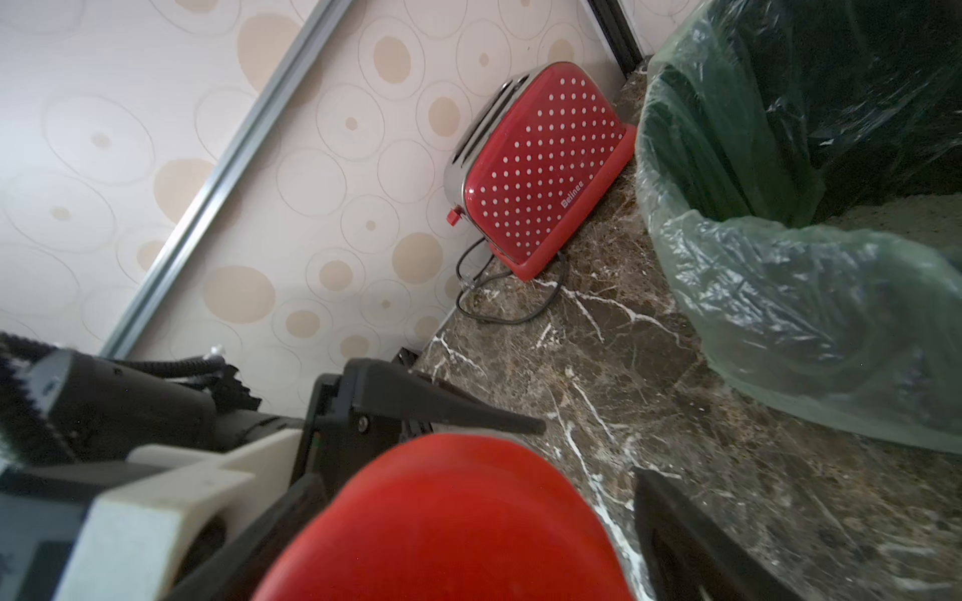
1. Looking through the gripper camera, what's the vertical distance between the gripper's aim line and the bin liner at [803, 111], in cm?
up by 9.2 cm
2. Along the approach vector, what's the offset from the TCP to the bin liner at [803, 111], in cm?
18.8 cm
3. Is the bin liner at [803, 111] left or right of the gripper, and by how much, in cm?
right by 21.2 cm
